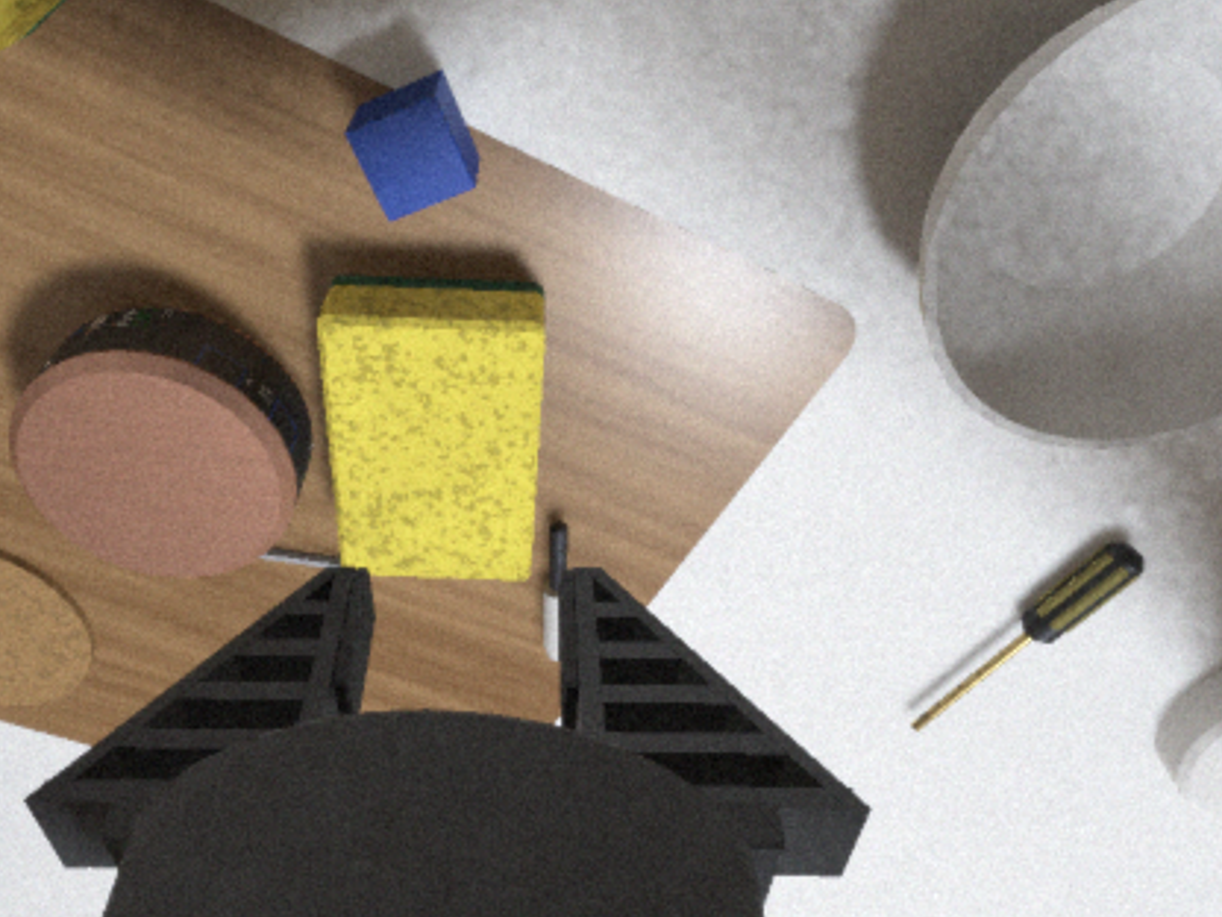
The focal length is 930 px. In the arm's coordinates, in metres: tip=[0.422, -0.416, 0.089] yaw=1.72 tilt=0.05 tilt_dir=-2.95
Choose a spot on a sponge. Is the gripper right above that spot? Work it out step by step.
Sponge: at (433, 421)
Spot straight below the gripper: (491, 260)
Error right in the image ≈ -0.017 m
Error up in the image ≈ -0.038 m
Image right, in the arm's axes = (cos(yaw), sin(yaw)) = (cos(1.72), sin(1.72)) = (-0.149, 0.989)
Image up, in the arm's axes = (-sin(yaw), cos(yaw)) = (-0.989, -0.149)
Move = error right * image right + error up * image up = -0.017 * (-0.149, 0.989) + (-0.038) * (-0.989, -0.149) = (0.040, -0.011) m
Target = tip + move = (0.422, -0.416) + (0.040, -0.011) = (0.462, -0.427) m
Length of the move = sqrt(0.040^2 + (-0.011)^2) = 0.041 m
Lined up (within 0.02 m)? 0.041 >= 0.02, so no
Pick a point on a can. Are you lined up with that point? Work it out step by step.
Can: at (163, 442)
Spot straight below the gripper: (491, 260)
Error right in the image ≈ -0.094 m
Error up in the image ≈ -0.041 m
Image right, in the arm's axes = (cos(yaw), sin(yaw)) = (cos(1.72), sin(1.72)) = (-0.149, 0.989)
Image up, in the arm's axes = (-sin(yaw), cos(yaw)) = (-0.989, -0.149)
Move = error right * image right + error up * image up = -0.094 * (-0.149, 0.989) + (-0.041) * (-0.989, -0.149) = (0.055, -0.087) m
Target = tip + move = (0.422, -0.416) + (0.055, -0.087) = (0.477, -0.503) m
Length of the move = sqrt(0.055^2 + (-0.087)^2) = 0.103 m
Lined up (within 0.02 m)? 0.103 >= 0.02, so no
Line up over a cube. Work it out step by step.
Cube: at (415, 145)
Spot straight below the gripper: (491, 260)
Error right in the image ≈ -0.017 m
Error up in the image ≈ 0.041 m
Image right, in the arm's axes = (cos(yaw), sin(yaw)) = (cos(1.72), sin(1.72)) = (-0.149, 0.989)
Image up, in the arm's axes = (-sin(yaw), cos(yaw)) = (-0.989, -0.149)
Move = error right * image right + error up * image up = -0.017 * (-0.149, 0.989) + 0.041 * (-0.989, -0.149) = (-0.038, -0.023) m
Target = tip + move = (0.422, -0.416) + (-0.038, -0.023) = (0.384, -0.439) m
Length of the move = sqrt((-0.038)^2 + (-0.023)^2) = 0.044 m
Lined up to begin with (within 0.02 m)? 0.044 >= 0.02, so no
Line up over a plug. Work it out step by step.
Plug: at (550, 586)
Spot straight below the gripper: (491, 260)
Error right in the image ≈ 0.020 m
Error up in the image ≈ -0.123 m
Image right, in the arm's axes = (cos(yaw), sin(yaw)) = (cos(1.72), sin(1.72)) = (-0.149, 0.989)
Image up, in the arm's axes = (-sin(yaw), cos(yaw)) = (-0.989, -0.149)
Move = error right * image right + error up * image up = 0.020 * (-0.149, 0.989) + (-0.123) * (-0.989, -0.149) = (0.119, 0.038) m
Target = tip + move = (0.422, -0.416) + (0.119, 0.038) = (0.541, -0.378) m
Length of the move = sqrt(0.119^2 + 0.038^2) = 0.125 m
Lined up to begin with (within 0.02 m)? 0.125 >= 0.02, so no
